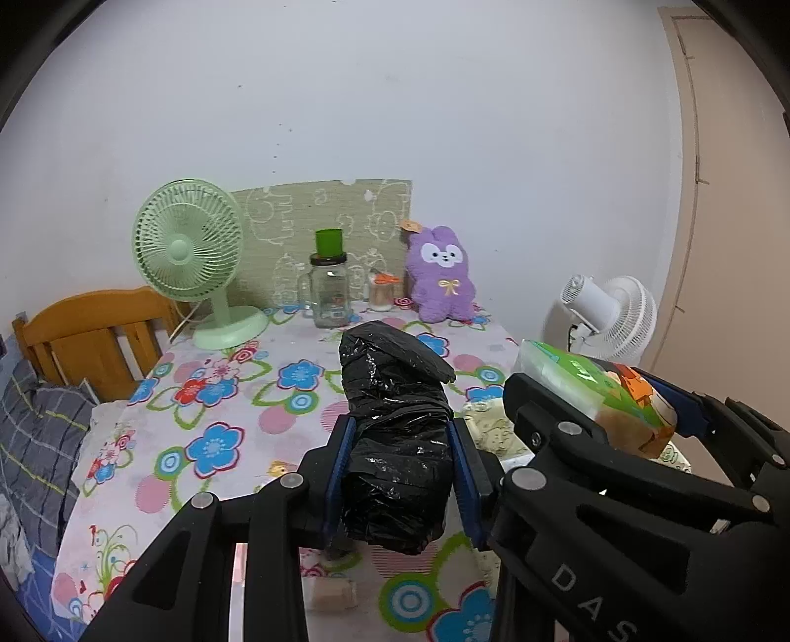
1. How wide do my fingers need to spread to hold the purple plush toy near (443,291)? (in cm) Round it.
12
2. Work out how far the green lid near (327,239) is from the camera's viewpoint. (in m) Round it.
0.52
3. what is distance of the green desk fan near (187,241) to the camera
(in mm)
368
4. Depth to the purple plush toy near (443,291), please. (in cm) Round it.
60
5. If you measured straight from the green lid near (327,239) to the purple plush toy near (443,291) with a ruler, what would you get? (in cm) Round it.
25
